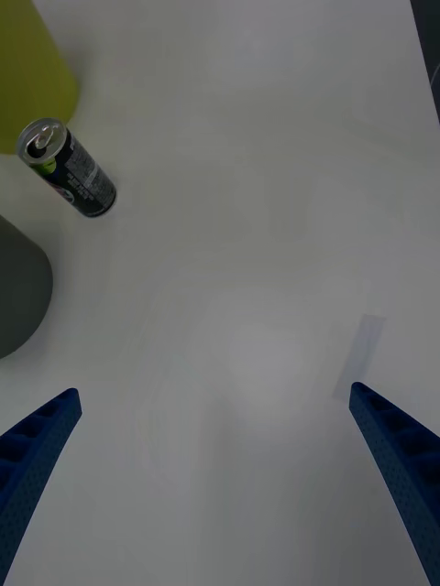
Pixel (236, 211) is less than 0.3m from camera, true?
No
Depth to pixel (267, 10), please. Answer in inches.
18.2in, roughly.
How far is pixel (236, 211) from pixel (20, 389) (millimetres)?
Somewhere around 299mm.
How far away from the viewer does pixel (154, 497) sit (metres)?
0.324m from the camera.
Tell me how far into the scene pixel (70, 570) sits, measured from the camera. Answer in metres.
It's 0.322m away.
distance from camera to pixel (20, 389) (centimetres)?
About 38.2cm.
